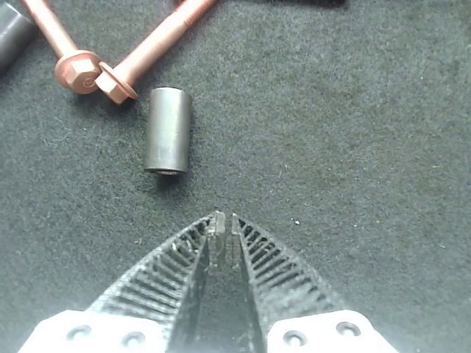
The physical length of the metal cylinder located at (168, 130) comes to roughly 3.7 centimetres.
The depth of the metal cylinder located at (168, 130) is 14.3 centimetres.
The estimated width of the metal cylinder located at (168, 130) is 1.9 centimetres.
